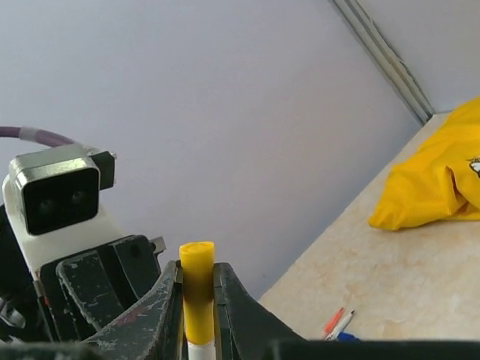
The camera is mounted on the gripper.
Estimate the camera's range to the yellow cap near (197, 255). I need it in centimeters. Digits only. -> 14
